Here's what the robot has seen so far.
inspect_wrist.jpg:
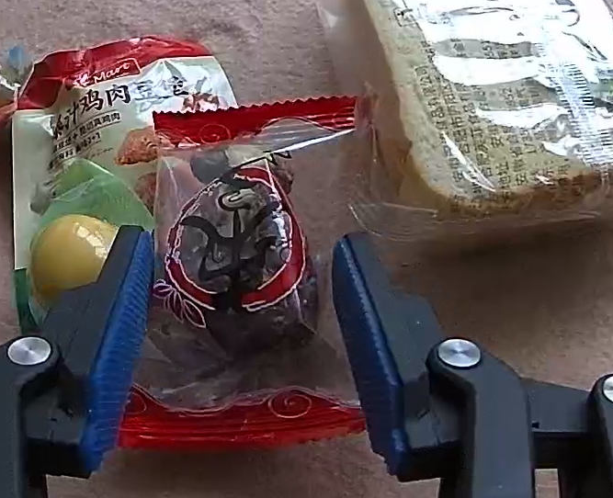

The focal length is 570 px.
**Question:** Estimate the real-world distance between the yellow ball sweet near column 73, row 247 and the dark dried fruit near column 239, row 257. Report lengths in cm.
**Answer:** 4.1

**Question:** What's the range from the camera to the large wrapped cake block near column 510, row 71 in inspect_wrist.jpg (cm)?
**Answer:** 12.6

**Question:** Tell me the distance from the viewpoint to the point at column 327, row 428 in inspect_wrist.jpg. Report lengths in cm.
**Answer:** 11.5

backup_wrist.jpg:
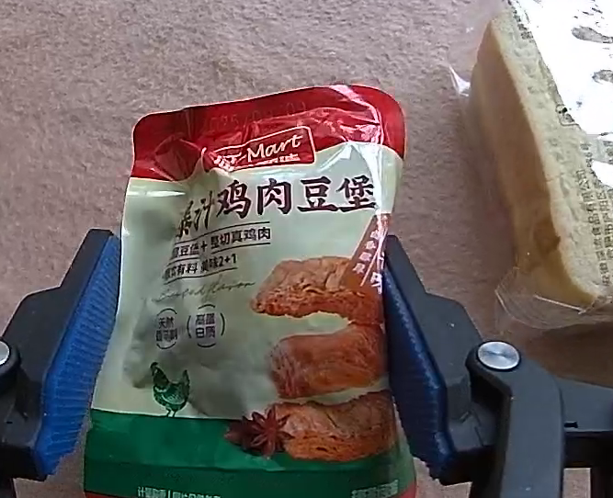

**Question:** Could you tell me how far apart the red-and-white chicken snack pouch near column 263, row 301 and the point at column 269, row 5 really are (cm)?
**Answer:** 14.6

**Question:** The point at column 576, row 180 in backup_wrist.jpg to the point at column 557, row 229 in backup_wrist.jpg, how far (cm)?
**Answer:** 1.4

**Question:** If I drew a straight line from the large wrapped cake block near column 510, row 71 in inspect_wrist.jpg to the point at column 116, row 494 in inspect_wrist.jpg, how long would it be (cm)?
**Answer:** 13.6

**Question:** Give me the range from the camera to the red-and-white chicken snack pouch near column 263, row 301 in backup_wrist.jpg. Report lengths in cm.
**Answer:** 10.9

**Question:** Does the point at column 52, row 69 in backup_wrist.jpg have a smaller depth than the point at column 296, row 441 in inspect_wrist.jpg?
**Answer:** no

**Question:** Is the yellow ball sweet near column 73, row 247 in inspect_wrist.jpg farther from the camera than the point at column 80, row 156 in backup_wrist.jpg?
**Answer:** no

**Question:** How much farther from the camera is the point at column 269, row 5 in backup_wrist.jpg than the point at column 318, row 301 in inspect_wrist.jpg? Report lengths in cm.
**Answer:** 8.7

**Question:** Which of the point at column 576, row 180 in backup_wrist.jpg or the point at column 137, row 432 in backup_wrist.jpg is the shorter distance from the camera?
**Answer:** point at column 137, row 432 in backup_wrist.jpg

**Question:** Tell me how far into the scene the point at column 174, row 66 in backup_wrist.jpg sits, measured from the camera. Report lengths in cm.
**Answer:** 19.4

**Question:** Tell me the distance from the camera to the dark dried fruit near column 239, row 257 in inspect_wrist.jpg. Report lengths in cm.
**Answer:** 11.7

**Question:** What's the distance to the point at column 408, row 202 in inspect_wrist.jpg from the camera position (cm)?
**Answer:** 12.7

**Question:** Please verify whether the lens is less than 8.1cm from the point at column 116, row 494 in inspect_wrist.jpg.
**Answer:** no

